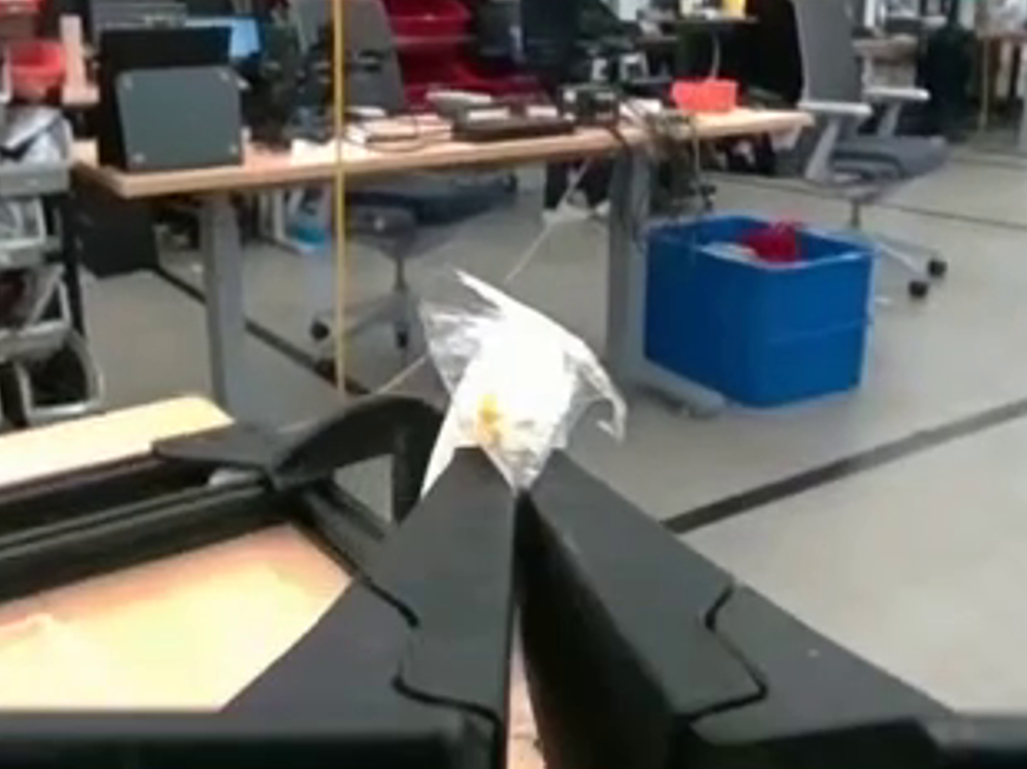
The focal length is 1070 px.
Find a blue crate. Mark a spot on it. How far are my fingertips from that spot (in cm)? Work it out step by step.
Where the fingertips would meet: pixel (506, 490), depth ≈ 10.9 cm
Blue crate: pixel (760, 309), depth ≈ 273.8 cm
Ahead = object depth − fingertip depth = 273.8 − 10.9 = 262.9 cm
Right of the fingertips ≈ 90.6 cm
Down from the fingertips ≈ -1.3 cm
Total distance = √(ahead² + right² + down²) = √(262.9² + 90.6² + (-1.3)²) = 278.1 cm
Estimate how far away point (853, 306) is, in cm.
288.8
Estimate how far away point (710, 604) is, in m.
0.070
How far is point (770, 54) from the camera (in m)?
3.827
